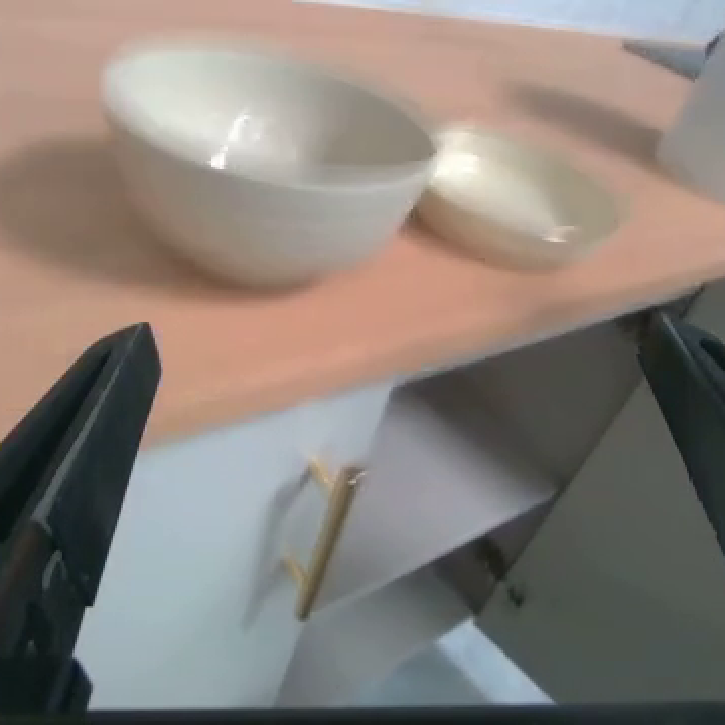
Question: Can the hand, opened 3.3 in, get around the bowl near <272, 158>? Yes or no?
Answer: No.

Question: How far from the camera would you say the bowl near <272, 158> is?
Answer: 14.7 in.

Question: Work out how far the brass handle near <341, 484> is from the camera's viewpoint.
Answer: 14.1 in.

